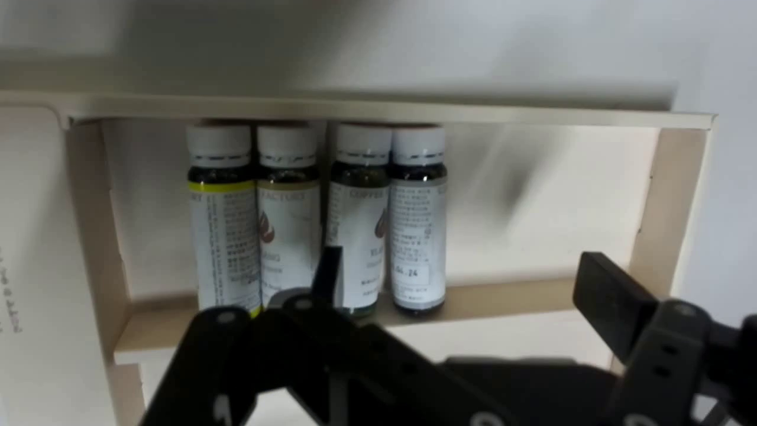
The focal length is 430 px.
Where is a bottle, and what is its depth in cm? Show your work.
Position in the image: (222, 184)
Edge pixels: (192, 223), (254, 219)
Apparent span = sqrt((254 - 192)^2 + (223 - 219)^2) = 62 px
True span ≈ 2.2 cm
Distance = focal length * true span / apparent span = 430 * 2.2 / 62 = 15.3 cm
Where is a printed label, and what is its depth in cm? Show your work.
Position in the image: (356, 226)
Edge pixels: (351, 308), (359, 187)
Apparent span = sqrt((359 - 351)^2 + (308 - 187)^2) = 121 px
True span ≈ 4.9 cm
Distance = focal length * true span / apparent span = 430 * 4.9 / 121 = 17.4 cm
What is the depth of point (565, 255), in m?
0.22
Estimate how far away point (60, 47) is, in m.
0.15
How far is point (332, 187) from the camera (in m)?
0.17
